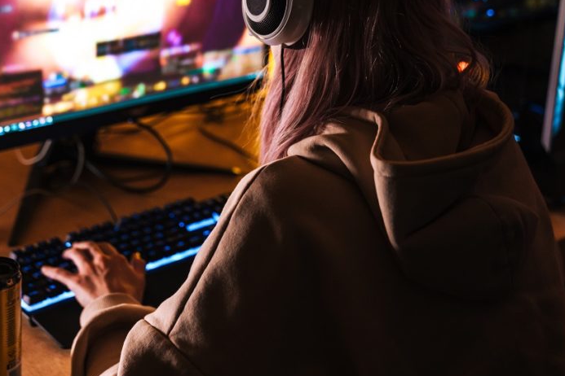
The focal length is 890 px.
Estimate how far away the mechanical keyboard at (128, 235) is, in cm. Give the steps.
Edge pixels: (23, 283), (221, 213)
Real size ≈ 28.2 cm
Size in pixels = √((221 - 23)² + (283 - 213)²) = 210 px
Distance = focal length × real size / size in pixels = 890 × 28.2 / 210 = 119.5 cm
